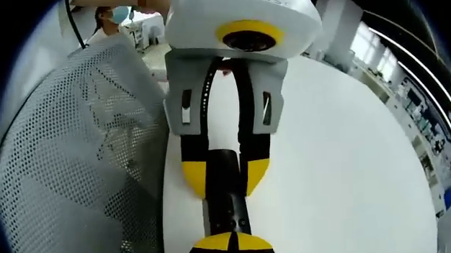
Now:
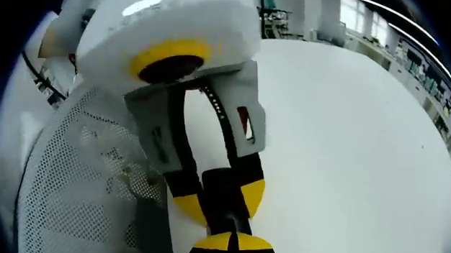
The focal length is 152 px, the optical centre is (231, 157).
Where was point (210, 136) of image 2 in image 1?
[216, 120]
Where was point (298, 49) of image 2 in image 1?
[304, 65]
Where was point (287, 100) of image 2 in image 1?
[288, 106]
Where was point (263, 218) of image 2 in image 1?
[258, 200]
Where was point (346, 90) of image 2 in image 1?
[341, 110]
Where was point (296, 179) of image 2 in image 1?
[290, 172]
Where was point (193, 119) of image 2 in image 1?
hidden
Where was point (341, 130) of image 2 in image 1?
[332, 141]
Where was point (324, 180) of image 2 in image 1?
[313, 178]
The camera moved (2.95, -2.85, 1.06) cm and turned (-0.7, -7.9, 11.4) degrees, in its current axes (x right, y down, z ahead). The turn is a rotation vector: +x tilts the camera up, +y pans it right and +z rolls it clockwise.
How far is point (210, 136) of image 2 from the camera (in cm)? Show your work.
Same point in image 1: (216, 120)
Lens distortion: small
With the camera's turn undone = (216, 120) rotated by (0.7, 7.9, -11.4) degrees = (230, 120)
Disparity in x = 230 - 210 = 20 px
Pixels from centre = 230 - 231 = -1 px
Depth = (focal length * move right - pixels from centre * move ahead) / disparity = (152 * 2.95 - (-1) * 1.06) / 20 = (448.4 - (-1.06)) / 20 = 449.46 / 20 = 22.5 cm
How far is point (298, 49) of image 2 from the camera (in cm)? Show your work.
Same point in image 1: (304, 65)
Lens distortion: too large to triangulate
Estimated depth ≈ 42.6 cm
